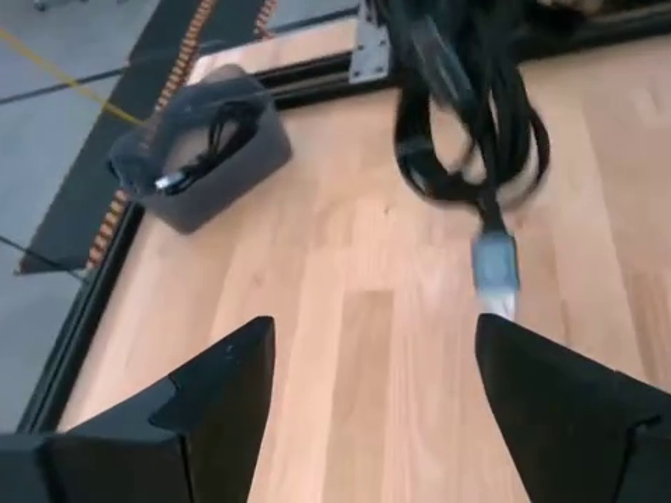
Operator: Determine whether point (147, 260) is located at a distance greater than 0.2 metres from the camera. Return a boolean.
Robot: true
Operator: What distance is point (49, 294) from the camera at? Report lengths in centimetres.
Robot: 192.6 centimetres
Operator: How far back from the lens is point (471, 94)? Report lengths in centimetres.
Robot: 19.4 centimetres
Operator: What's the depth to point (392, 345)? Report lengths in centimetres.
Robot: 39.5 centimetres
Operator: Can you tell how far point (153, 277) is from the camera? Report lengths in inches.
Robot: 21.2 inches
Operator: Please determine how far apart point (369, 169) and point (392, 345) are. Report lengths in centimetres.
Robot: 21.3 centimetres
